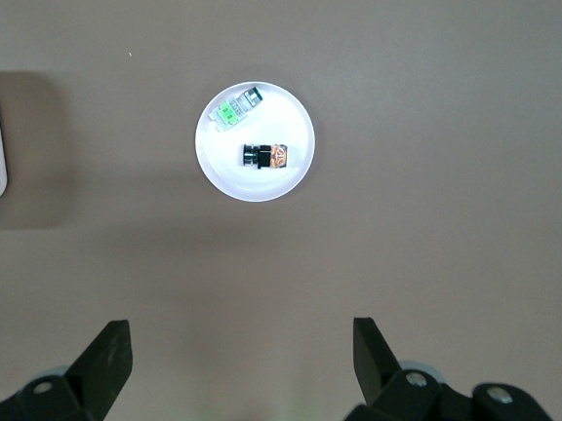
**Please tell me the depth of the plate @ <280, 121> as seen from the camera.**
~59.0 centimeters

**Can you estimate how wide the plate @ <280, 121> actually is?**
~18.5 centimeters

